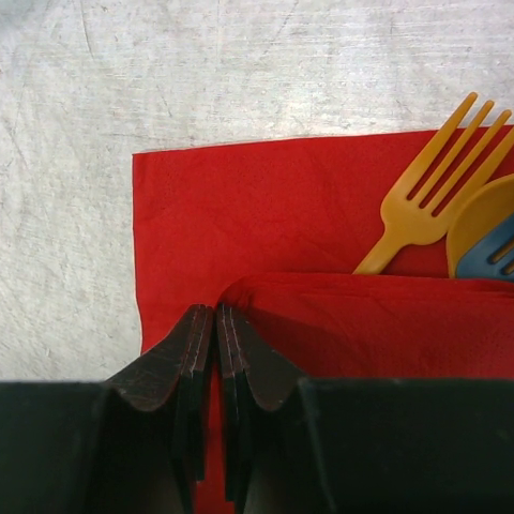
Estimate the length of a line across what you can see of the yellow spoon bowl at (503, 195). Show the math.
Actual size ~ 1.2 cm
Opposite edges: (475, 192), (502, 221)
Size in pixels = sqrt((502 - 475)**2 + (221 - 192)**2) = 40 px
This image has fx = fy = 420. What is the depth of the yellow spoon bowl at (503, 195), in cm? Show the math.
Depth = focal length * actual size / size in pixels = 420 * 1.2 / 40 = 12.6 cm
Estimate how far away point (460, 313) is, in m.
0.12
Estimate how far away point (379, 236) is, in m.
0.15
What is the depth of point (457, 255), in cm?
13.2
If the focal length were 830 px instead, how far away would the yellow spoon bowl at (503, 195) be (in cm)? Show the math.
Depth = focal length * actual size / size in pixels = 830 * 1.2 / 40 = 24.9 cm
